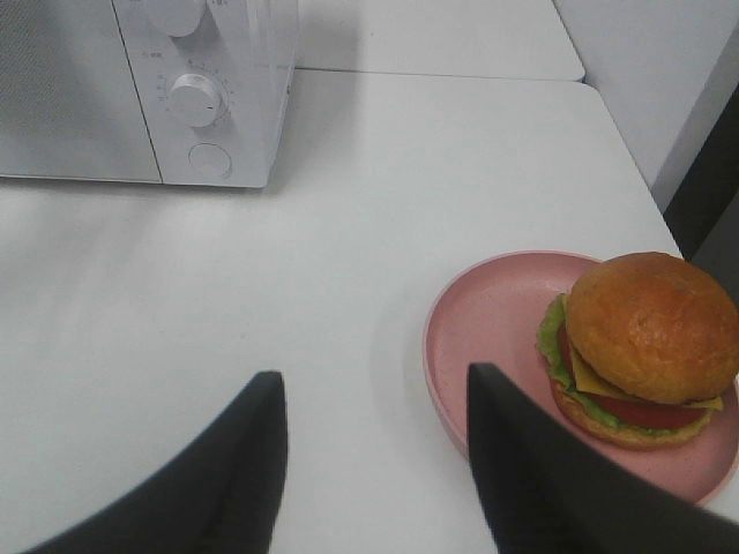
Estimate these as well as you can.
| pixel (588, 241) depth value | 50.5 centimetres. |
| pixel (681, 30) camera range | 52.1 centimetres. |
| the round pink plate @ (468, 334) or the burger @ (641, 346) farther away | The round pink plate. |
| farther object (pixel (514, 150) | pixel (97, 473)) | Pixel (514, 150). |
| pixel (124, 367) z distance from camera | 40.4 centimetres. |
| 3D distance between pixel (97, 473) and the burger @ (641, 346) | 32.6 centimetres. |
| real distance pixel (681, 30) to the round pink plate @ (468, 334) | 34.5 centimetres. |
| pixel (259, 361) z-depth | 41.0 centimetres. |
